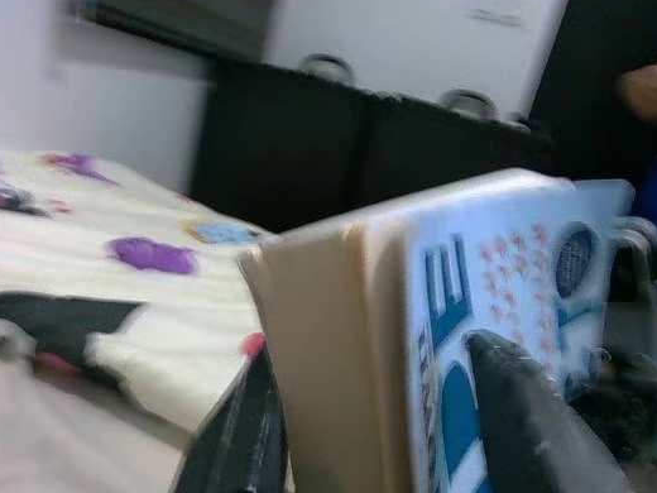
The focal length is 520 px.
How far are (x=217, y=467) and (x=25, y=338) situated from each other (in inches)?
19.40

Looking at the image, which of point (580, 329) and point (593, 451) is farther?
point (580, 329)

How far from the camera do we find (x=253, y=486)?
2.56 inches

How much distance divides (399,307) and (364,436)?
0.82 inches

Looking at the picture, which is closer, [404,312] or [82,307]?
[404,312]

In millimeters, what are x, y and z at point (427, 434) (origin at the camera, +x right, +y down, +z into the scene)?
(17, 32, 87)

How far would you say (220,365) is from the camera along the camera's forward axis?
457mm

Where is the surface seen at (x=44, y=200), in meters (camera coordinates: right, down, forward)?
(-0.447, -0.073, 0.817)

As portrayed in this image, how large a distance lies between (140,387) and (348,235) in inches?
17.27

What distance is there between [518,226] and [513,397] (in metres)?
0.069

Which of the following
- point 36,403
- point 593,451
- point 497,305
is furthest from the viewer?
point 36,403

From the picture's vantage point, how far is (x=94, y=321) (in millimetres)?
492

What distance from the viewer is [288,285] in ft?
0.254

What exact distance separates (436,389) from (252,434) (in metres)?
0.036

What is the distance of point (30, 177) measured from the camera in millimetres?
879

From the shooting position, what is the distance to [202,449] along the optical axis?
7.1 centimetres

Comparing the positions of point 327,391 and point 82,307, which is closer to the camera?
point 327,391

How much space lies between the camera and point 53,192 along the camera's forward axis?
2.796 feet

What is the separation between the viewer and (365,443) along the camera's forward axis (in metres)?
0.079

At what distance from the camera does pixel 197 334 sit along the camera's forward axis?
1.647 ft

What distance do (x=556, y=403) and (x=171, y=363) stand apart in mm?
426

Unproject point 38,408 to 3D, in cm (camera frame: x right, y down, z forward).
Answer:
(-24.2, 13.5, 43.1)

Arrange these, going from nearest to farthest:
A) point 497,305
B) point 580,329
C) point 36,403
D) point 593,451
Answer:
1. point 593,451
2. point 497,305
3. point 580,329
4. point 36,403
